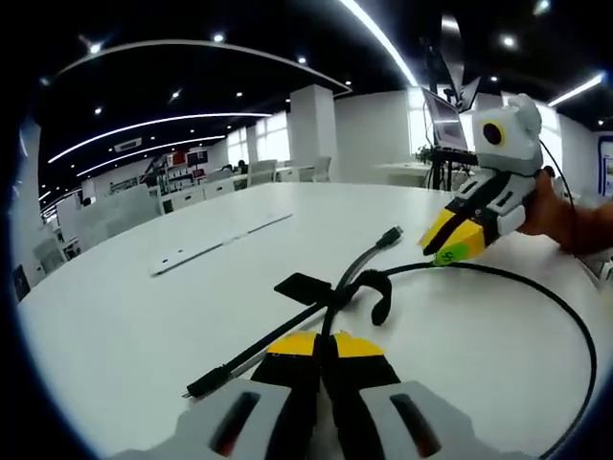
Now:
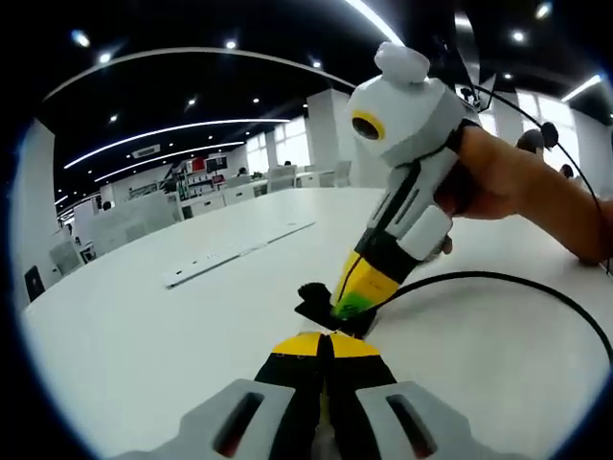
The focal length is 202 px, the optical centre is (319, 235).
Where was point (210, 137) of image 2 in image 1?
[192, 131]
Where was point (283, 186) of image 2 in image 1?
[263, 180]
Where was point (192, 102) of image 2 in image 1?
[175, 94]
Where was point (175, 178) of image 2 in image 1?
[156, 172]
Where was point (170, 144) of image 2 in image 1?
[152, 137]
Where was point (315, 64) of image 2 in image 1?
[300, 60]
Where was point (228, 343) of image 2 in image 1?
[214, 320]
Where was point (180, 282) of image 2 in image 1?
[167, 269]
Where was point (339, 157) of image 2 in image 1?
[319, 153]
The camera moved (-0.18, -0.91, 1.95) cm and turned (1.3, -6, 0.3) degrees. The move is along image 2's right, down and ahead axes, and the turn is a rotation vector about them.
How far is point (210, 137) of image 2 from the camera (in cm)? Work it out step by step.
Same point in image 1: (192, 131)
Lens distortion: too large to triangulate
Depth by eye: about 549.5 cm
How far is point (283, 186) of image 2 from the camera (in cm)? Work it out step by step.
Same point in image 1: (263, 180)
Lens distortion: small
Without the rotation = (263, 180) rotated by (-1.3, 6, -0.3) degrees = (285, 186)
Disparity in x = 285 - 283 = 2 px, too small to triangulate
Depth by eye: about 259.2 cm
